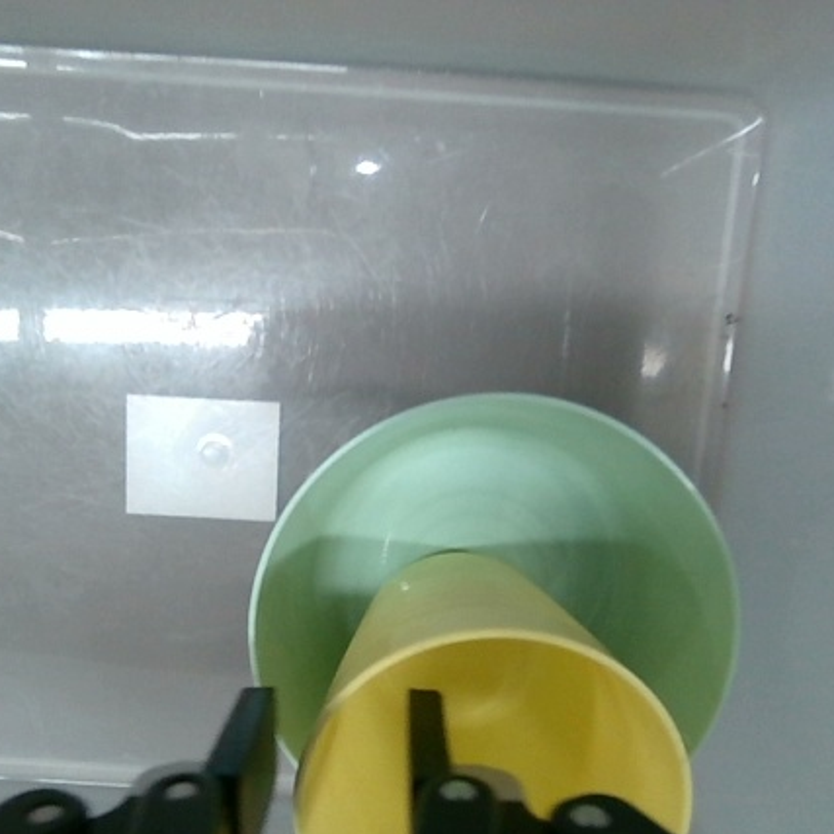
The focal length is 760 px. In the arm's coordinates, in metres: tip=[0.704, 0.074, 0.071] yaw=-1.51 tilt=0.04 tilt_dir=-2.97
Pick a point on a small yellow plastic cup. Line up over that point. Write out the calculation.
Small yellow plastic cup: at (508, 750)
Where the gripper would land: (337, 761)
Gap right in the picture: about 0.046 m
Gap up in the picture: about -0.024 m
Picture right, in the arm's axes = (cos(yaw), sin(yaw)) = (cos(-1.51), sin(-1.51)) = (0.061, -0.998)
Picture up, in the arm's axes = (-sin(yaw), cos(yaw)) = (0.998, 0.061)
Move = gap right * picture right + gap up * picture up = 0.046 * (0.061, -0.998) + (-0.024) * (0.998, 0.061) = (-0.021, -0.047) m
Goal = tip + move = (0.704, 0.074) + (-0.021, -0.047) = (0.683, 0.027) m
Length of the move = sqrt((-0.021)^2 + (-0.047)^2) = 0.051 m
Lined up already (within 0.02 m)? 0.051 >= 0.02, so no
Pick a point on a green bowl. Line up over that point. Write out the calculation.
Green bowl: at (612, 524)
Where the gripper would land: (337, 761)
Gap right in the picture: about 0.079 m
Gap up in the picture: about 0.039 m
Picture right, in the arm's axes = (cos(yaw), sin(yaw)) = (cos(-1.51), sin(-1.51)) = (0.061, -0.998)
Picture up, in the arm's axes = (-sin(yaw), cos(yaw)) = (0.998, 0.061)
Move = gap right * picture right + gap up * picture up = 0.079 * (0.061, -0.998) + 0.039 * (0.998, 0.061) = (0.044, -0.076) m
Goal = tip + move = (0.704, 0.074) + (0.044, -0.076) = (0.748, -0.002) m
Length of the move = sqrt(0.044^2 + (-0.076)^2) = 0.088 m
Lined up already (within 0.02 m)? 0.088 >= 0.02, so no
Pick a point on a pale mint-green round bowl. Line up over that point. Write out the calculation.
Pale mint-green round bowl: at (538, 508)
Where the gripper would land: (337, 761)
Gap right in the picture: about 0.058 m
Gap up in the picture: about 0.044 m
Picture right, in the arm's axes = (cos(yaw), sin(yaw)) = (cos(-1.51), sin(-1.51)) = (0.061, -0.998)
Picture up, in the arm's axes = (-sin(yaw), cos(yaw)) = (0.998, 0.061)
Move = gap right * picture right + gap up * picture up = 0.058 * (0.061, -0.998) + 0.044 * (0.998, 0.061) = (0.047, -0.055) m
Goal = tip + move = (0.704, 0.074) + (0.047, -0.055) = (0.751, 0.019) m
Length of the move = sqrt(0.047^2 + (-0.055)^2) = 0.072 m
Lined up already (within 0.02 m)? 0.072 >= 0.02, so no
